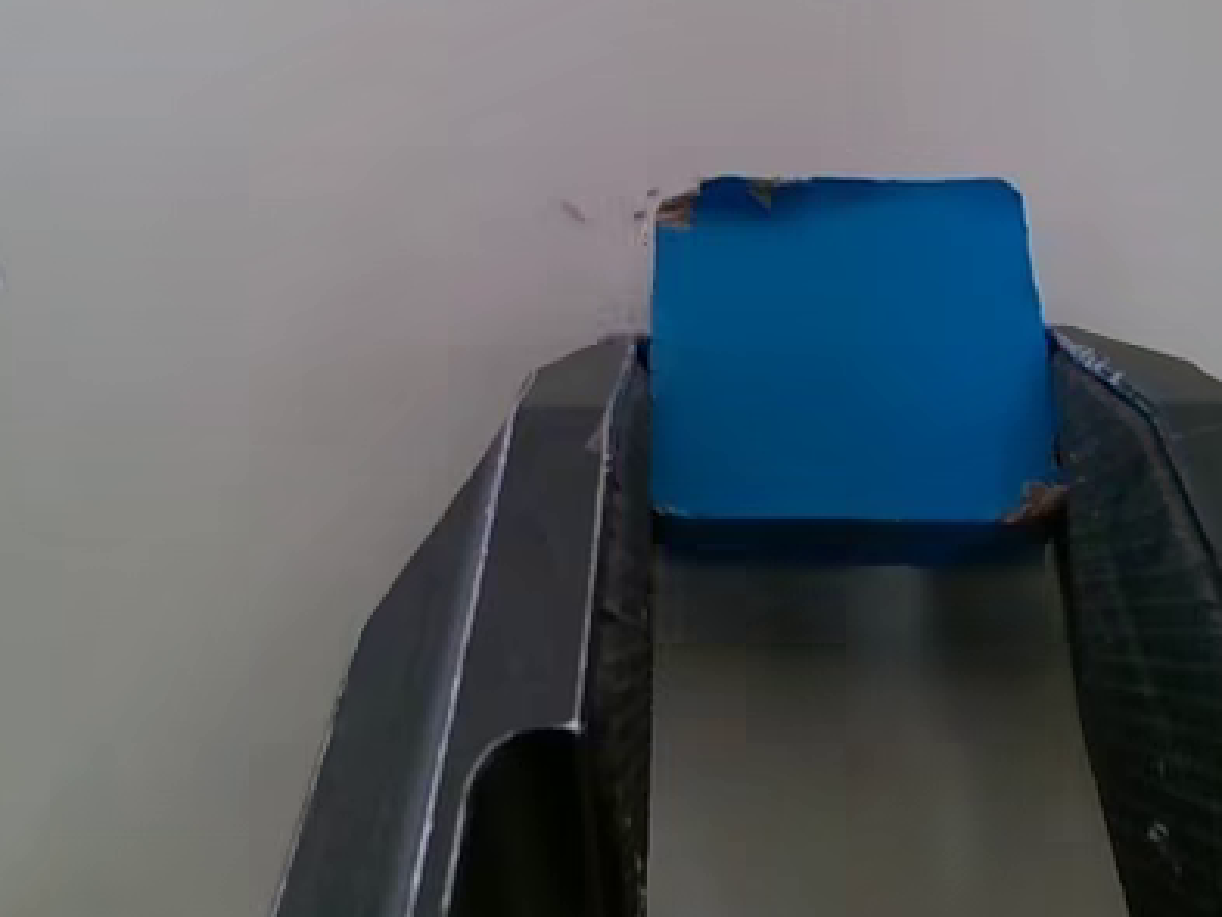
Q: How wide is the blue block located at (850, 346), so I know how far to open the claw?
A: Maybe 0.030 m.
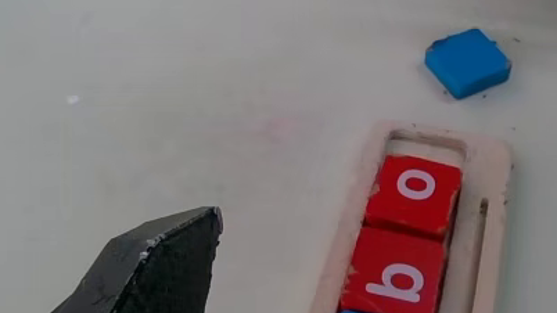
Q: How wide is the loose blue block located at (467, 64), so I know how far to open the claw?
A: Maybe 0.034 m.
